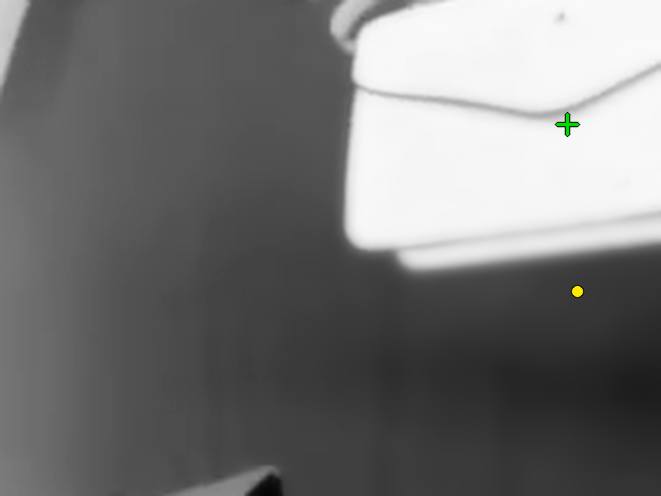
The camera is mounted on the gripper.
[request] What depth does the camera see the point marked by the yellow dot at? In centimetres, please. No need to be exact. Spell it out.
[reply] Twenty-five centimetres.
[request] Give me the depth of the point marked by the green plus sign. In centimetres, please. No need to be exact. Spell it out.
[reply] Twenty centimetres.
